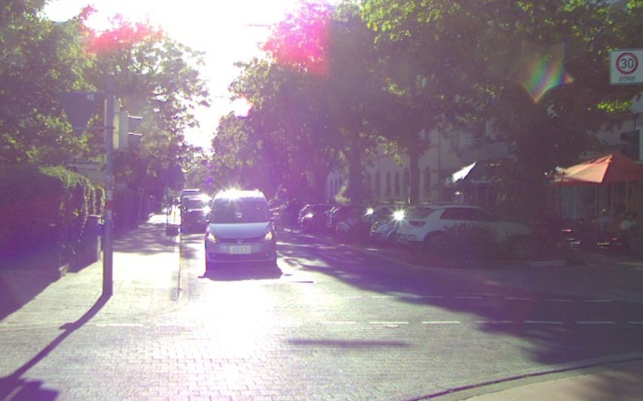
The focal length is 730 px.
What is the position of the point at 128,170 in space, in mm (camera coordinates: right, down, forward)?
(-14550, -2159, 53802)

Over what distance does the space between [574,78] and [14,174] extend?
12.9m

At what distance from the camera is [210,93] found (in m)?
53.8

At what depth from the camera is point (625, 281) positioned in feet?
50.3

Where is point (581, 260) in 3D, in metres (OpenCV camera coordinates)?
(6.36, 1.45, 19.61)

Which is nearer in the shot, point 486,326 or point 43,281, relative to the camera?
point 486,326

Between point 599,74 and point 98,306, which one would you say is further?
point 599,74

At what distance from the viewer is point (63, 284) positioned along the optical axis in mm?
11940

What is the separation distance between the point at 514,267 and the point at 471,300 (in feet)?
21.8

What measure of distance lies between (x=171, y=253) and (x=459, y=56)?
946cm

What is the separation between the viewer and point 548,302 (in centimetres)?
1190

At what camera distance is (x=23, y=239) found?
12445mm

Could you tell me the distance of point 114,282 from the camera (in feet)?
41.4

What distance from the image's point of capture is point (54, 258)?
12824mm

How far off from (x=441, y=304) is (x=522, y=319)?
57.1 inches

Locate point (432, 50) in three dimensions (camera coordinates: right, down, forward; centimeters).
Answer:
(283, -384, 2017)

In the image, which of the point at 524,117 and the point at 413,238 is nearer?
the point at 524,117

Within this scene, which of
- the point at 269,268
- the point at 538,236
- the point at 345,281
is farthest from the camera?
the point at 538,236

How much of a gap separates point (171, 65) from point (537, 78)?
35.1 m

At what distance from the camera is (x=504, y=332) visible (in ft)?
29.3

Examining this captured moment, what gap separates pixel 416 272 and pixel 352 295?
187 inches

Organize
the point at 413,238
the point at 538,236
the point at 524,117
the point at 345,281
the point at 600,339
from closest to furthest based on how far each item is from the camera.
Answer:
1. the point at 600,339
2. the point at 345,281
3. the point at 524,117
4. the point at 538,236
5. the point at 413,238

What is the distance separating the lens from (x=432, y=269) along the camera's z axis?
18.1 metres
